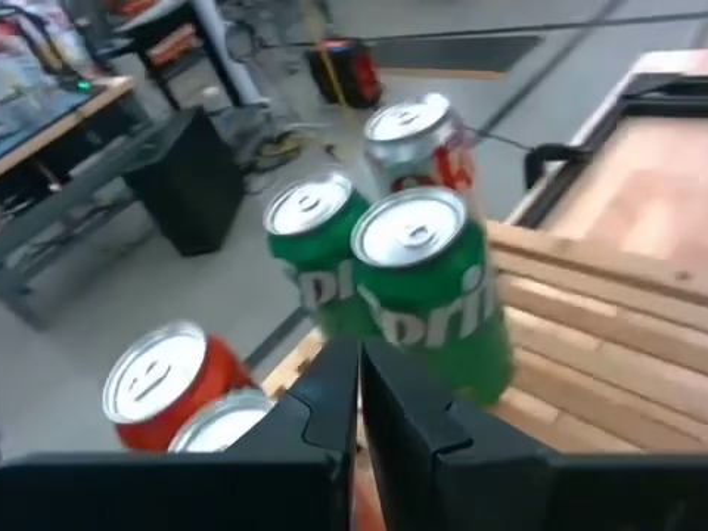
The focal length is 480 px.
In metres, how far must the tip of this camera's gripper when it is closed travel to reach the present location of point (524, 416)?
0.195

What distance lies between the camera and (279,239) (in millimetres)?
261

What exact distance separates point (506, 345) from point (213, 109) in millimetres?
3665

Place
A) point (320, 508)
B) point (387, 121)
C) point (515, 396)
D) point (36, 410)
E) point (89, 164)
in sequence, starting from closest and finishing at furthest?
point (320, 508)
point (515, 396)
point (387, 121)
point (36, 410)
point (89, 164)

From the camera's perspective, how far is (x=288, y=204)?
0.908 feet

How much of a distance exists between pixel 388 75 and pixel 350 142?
0.788 meters

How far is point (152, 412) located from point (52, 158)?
108.35 inches

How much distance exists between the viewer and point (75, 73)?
99.53 inches

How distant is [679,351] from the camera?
0.883ft

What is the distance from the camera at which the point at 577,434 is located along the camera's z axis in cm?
25.5

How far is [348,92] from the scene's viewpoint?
9.943 feet

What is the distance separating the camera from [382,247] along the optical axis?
218 millimetres

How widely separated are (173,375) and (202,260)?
2.308m

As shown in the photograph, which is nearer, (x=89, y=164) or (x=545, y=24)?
(x=89, y=164)

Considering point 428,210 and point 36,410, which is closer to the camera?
point 428,210

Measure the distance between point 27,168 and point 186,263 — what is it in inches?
37.77

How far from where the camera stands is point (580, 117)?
2.194 metres

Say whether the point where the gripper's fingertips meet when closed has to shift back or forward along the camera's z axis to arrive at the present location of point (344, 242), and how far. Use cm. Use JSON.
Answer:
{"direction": "forward", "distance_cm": 14.7}

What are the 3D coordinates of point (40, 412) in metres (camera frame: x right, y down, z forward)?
(-1.384, 0.649, 1.978)

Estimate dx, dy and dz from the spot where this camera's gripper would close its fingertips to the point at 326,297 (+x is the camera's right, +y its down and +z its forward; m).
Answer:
(-0.017, -0.002, 0.166)

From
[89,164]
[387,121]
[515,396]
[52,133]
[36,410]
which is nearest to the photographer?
[515,396]

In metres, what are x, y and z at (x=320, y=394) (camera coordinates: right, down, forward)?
(-0.005, 0.020, 0.073)

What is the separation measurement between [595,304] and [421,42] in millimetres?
3586

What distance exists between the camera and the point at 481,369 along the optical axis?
0.250 metres

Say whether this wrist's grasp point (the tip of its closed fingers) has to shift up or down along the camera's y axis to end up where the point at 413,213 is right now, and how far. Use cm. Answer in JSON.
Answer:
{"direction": "up", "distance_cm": 4.5}

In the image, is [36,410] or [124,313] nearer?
[36,410]

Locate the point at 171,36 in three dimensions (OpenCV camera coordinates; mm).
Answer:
(-1160, -1459, 2945)
